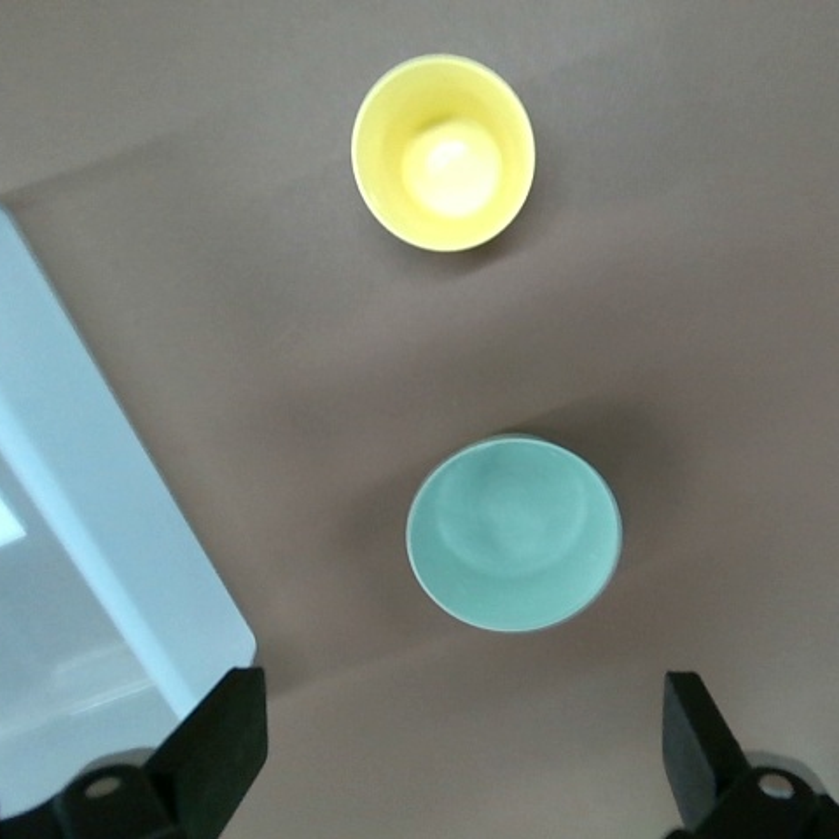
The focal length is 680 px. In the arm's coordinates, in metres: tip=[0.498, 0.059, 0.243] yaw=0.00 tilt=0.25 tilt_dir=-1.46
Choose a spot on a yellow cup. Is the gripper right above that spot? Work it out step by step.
Yellow cup: at (443, 152)
Going straight down, the gripper lands at: (479, 390)
Gap right in the picture ≈ -0.013 m
Gap up in the picture ≈ 0.131 m
Picture right, in the arm's axes = (cos(yaw), sin(yaw)) = (cos(0.00), sin(0.00)) = (1.000, 0.000)
Picture up, in the arm's axes = (-sin(yaw), cos(yaw)) = (0.000, 1.000)
Move = gap right × picture right + gap up × picture up = -0.013 × (1.000, 0.000) + 0.131 × (0.000, 1.000) = (-0.013, 0.131) m
New position = tip + move = (0.498, 0.059) + (-0.013, 0.131) = (0.485, 0.190) m
Length of the move = √((-0.013)² + 0.131²) = 0.132 m
Lined up (within 0.02 m)? 0.132 ≥ 0.02, so no
